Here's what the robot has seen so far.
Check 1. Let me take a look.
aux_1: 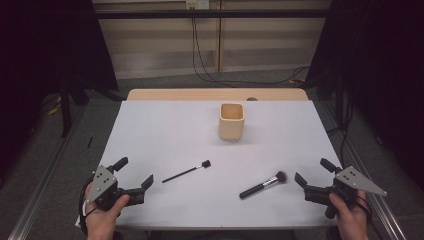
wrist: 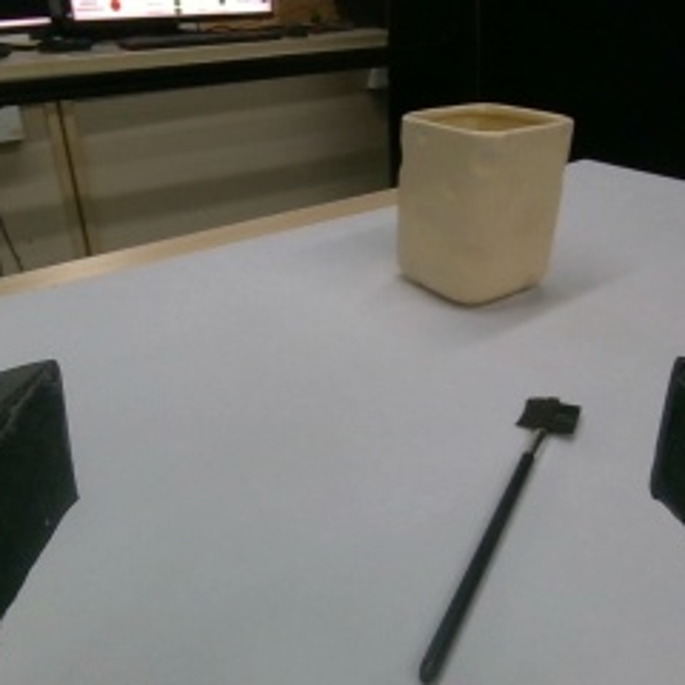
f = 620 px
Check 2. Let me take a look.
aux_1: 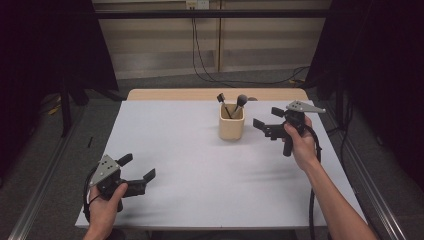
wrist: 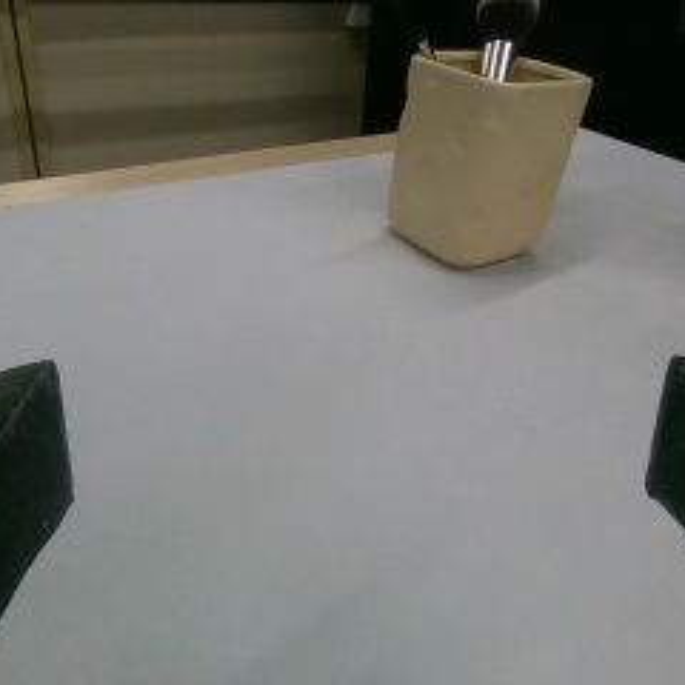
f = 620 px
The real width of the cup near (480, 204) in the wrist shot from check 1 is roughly 99 mm.
